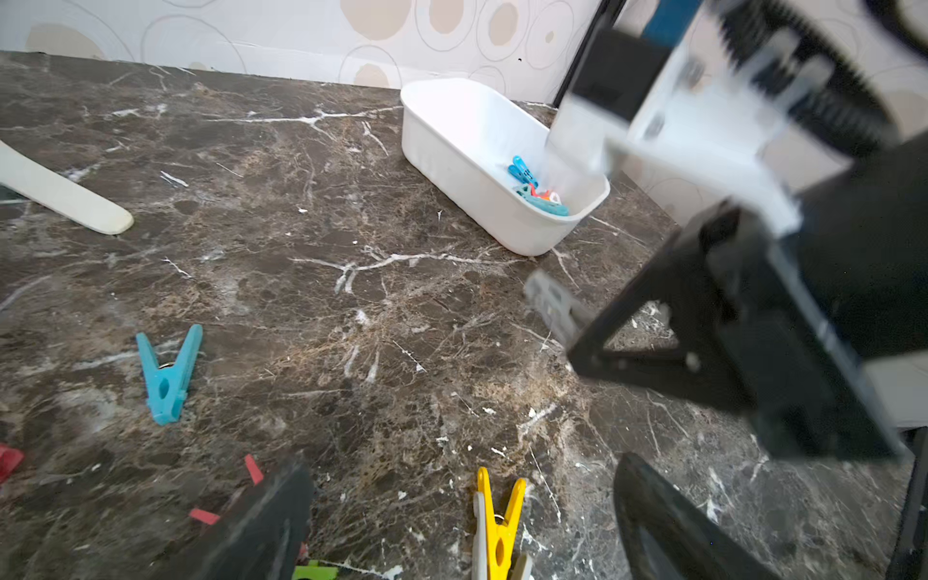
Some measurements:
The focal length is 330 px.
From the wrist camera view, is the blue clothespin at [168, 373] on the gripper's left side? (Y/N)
Y
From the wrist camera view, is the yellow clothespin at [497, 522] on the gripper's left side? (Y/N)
N
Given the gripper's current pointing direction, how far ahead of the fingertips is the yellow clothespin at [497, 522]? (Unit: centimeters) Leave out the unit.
5.7
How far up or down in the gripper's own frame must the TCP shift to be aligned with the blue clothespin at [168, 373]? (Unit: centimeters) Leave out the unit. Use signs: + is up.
-3.6
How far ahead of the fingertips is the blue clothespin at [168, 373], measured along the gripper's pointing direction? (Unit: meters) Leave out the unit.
0.082
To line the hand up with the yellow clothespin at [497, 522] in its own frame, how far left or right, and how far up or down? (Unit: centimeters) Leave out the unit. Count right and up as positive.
2.3, -12.5
